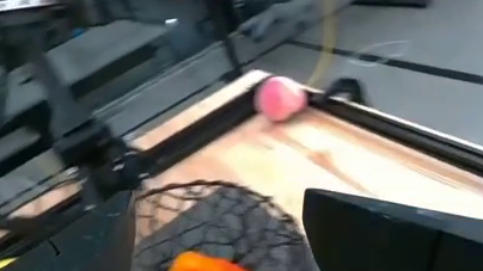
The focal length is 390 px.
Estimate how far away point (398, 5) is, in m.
3.04
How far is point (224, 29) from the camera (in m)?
2.76
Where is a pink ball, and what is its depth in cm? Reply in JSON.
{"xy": [280, 96], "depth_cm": 66.1}
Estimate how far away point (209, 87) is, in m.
3.19
